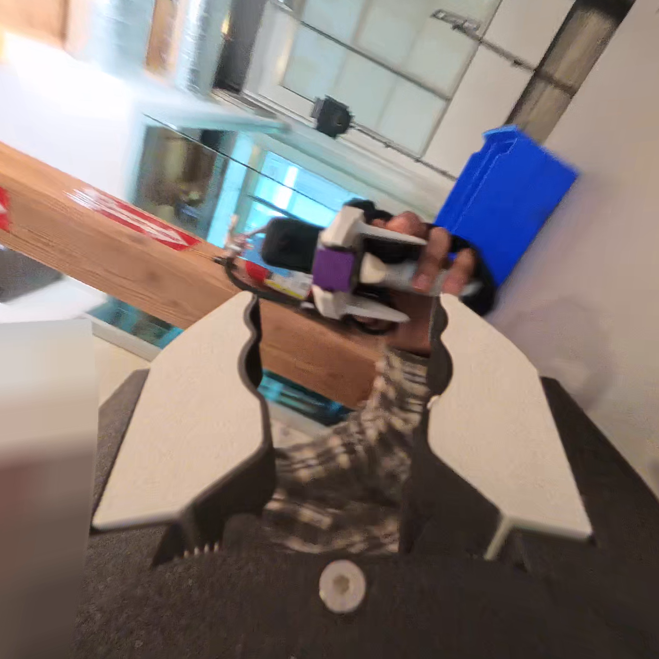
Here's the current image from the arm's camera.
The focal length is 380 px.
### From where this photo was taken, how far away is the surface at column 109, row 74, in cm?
239.1 cm

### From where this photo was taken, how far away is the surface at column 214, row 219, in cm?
270.8 cm

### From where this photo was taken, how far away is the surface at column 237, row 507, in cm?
7.0 cm

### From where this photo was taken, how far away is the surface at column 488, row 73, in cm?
420.3 cm

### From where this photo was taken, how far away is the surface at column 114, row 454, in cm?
7.3 cm

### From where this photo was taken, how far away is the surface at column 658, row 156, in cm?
32.8 cm

